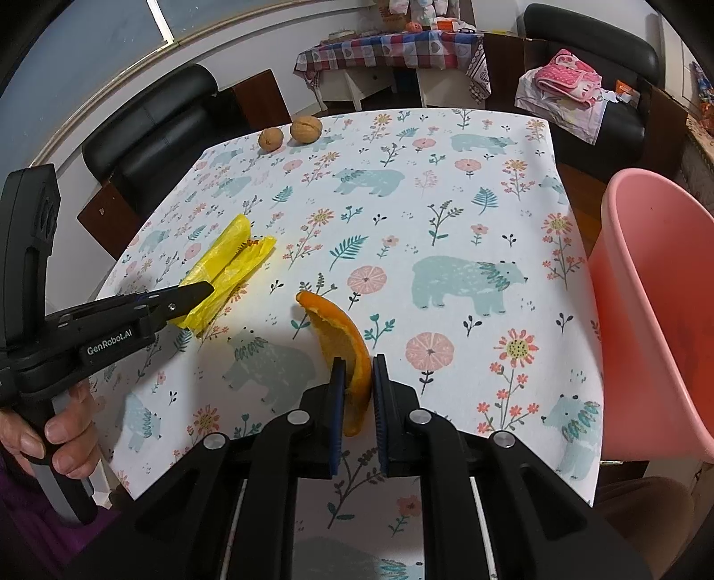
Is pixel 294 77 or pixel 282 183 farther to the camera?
pixel 294 77

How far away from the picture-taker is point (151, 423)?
136 mm

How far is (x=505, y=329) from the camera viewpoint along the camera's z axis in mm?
124

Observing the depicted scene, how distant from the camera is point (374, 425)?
4.51 inches

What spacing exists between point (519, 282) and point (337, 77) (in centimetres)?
191.7

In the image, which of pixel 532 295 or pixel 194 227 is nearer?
pixel 532 295

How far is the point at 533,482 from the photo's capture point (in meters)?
0.046

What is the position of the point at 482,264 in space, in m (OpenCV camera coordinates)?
(0.073, -0.017, 0.149)

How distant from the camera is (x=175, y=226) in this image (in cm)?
27.6

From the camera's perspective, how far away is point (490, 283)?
0.141 meters

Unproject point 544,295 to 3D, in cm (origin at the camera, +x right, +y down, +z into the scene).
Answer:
(10.2, 0.1, 12.6)

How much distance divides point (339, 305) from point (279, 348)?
0.141 ft

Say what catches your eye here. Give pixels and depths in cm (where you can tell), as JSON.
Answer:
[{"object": "orange peel", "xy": [338, 330], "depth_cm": 11.5}, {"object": "yellow plastic bag", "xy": [227, 258], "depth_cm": 17.8}, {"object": "walnuts", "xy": [305, 130], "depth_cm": 27.1}, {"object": "pink basin", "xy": [646, 312]}]

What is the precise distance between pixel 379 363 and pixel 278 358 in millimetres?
67

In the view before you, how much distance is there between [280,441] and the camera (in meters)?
0.063

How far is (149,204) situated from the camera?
2.572 ft

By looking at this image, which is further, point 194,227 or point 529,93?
point 529,93

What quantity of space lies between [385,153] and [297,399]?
22.6 cm
